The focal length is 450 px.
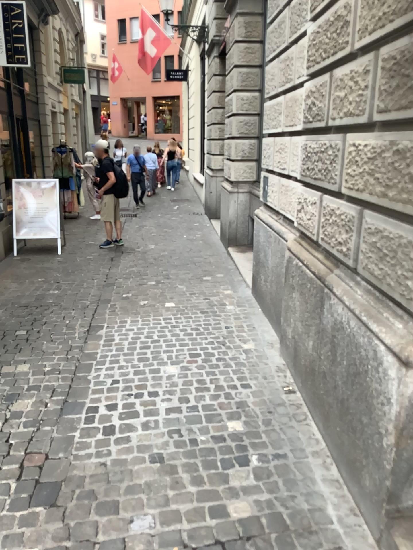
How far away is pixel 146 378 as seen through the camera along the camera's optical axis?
305cm

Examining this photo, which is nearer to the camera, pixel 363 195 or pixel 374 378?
pixel 374 378

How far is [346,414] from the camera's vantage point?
6.68 feet

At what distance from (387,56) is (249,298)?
3198mm

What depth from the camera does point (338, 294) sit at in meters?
2.21

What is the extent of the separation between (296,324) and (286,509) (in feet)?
4.19

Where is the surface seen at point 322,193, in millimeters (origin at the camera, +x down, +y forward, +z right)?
(-420, 2506, 649)

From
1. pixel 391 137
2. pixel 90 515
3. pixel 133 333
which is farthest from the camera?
pixel 133 333

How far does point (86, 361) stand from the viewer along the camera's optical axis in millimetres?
3311

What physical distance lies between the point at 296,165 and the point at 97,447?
217 cm

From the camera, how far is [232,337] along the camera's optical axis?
3713mm

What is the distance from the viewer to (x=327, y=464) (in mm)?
2166

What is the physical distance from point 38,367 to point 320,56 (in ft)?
8.90

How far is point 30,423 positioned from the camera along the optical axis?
100 inches

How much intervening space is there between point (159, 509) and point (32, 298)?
10.8 ft

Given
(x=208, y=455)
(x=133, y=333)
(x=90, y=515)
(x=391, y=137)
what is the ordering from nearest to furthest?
(x=391, y=137) → (x=90, y=515) → (x=208, y=455) → (x=133, y=333)

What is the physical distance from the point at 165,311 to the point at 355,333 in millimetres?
2582

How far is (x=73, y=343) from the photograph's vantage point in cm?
362

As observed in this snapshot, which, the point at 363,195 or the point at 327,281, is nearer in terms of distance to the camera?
the point at 363,195

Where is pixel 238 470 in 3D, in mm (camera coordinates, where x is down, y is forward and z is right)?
(965, 2160, 159)

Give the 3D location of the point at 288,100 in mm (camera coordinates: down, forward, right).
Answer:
(-1261, 3387, 620)

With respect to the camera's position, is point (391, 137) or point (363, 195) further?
point (363, 195)

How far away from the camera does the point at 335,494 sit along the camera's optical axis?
198cm
